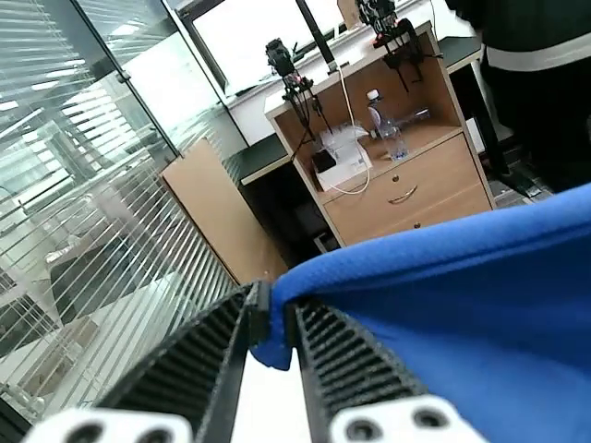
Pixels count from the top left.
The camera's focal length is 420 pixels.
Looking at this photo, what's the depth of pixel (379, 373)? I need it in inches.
The camera is 3.5 inches from pixel (379, 373).
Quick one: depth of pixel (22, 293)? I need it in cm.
That's 65.5 centimeters.
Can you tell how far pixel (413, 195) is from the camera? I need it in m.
Close to 1.555 meters.
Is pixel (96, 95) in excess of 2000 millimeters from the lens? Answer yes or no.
No.
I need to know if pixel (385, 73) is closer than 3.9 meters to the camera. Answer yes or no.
Yes.
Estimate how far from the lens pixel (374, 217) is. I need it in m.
The depth is 1.598 meters.
